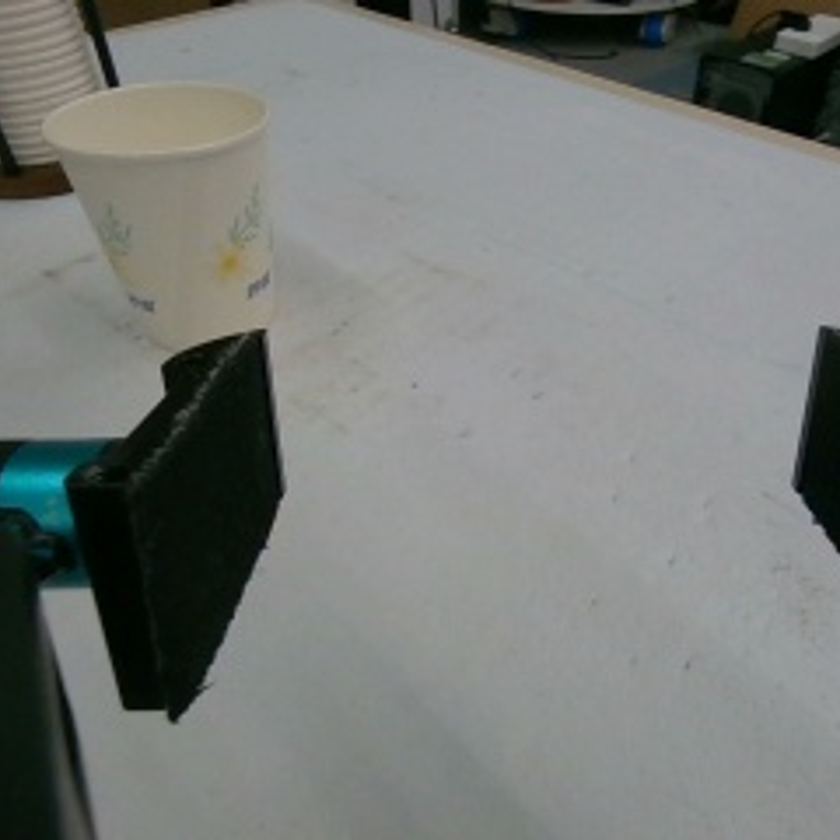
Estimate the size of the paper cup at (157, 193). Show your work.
Physical size ≈ 9.6 cm
Endpoints: (152, 85), (164, 343)
Apparent size = √((164 - 152)² + (343 - 85)²) = 258 px
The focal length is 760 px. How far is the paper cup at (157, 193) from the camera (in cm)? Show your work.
Depth = focal length · physical size / apparent size = 760 · 9.6 / 258 = 28.3 cm
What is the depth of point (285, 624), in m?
0.202
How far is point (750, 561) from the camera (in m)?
0.220
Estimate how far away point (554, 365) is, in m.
0.286
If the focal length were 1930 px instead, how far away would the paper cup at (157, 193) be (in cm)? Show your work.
Depth = focal length · physical size / apparent size = 1930 · 9.6 / 258 = 71.8 cm
